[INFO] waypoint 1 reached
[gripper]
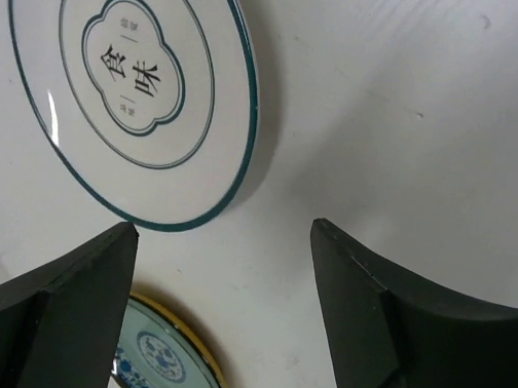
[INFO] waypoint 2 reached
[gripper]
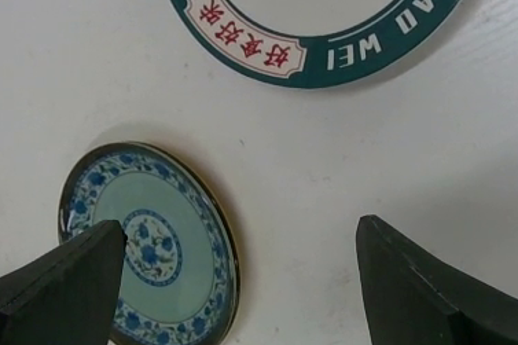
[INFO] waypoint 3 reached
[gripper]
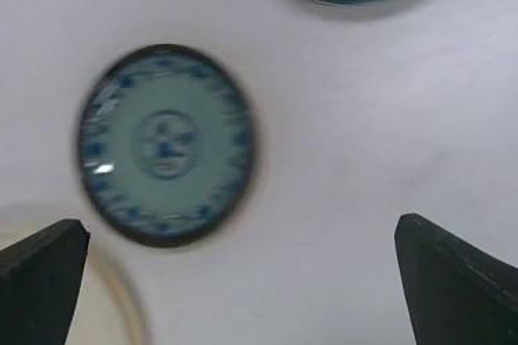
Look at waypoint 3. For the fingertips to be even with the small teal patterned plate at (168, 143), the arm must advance 19 centimeters.
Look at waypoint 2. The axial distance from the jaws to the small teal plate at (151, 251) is 10 centimeters.
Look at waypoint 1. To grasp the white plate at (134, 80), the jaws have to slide left.
